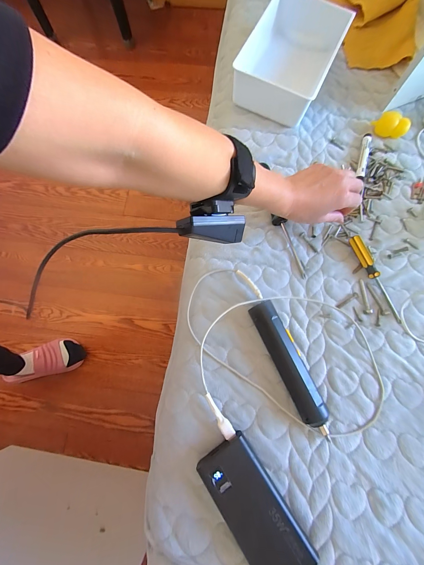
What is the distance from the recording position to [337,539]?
10.98 inches

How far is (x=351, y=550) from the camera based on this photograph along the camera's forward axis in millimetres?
275

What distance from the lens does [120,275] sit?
84.7 cm

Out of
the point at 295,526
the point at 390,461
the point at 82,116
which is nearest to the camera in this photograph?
the point at 82,116

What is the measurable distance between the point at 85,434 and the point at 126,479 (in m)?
0.191

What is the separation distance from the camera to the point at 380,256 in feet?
1.279

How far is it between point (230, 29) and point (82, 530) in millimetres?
1058

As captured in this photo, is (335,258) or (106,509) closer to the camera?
(335,258)

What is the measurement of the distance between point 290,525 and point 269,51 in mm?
773

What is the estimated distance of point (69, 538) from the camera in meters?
0.456

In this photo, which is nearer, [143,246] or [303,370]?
[303,370]

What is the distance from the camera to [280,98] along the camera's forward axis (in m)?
0.411

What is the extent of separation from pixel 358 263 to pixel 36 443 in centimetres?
98.0

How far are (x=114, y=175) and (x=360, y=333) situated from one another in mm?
363

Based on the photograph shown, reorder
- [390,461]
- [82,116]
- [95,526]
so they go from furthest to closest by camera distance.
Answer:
[95,526]
[390,461]
[82,116]

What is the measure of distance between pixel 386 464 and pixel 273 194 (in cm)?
35.8

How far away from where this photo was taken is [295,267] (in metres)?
0.383

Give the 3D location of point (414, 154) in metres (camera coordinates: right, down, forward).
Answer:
(0.362, -0.230, 0.442)

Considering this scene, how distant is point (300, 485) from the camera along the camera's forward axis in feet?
0.973

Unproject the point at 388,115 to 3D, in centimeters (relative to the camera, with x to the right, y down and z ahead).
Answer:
(31.3, -29.7, 43.7)

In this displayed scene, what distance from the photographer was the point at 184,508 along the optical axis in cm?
29.0

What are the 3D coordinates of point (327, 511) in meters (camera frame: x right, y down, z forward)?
(0.135, 0.268, 0.288)

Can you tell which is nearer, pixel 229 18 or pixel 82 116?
pixel 82 116
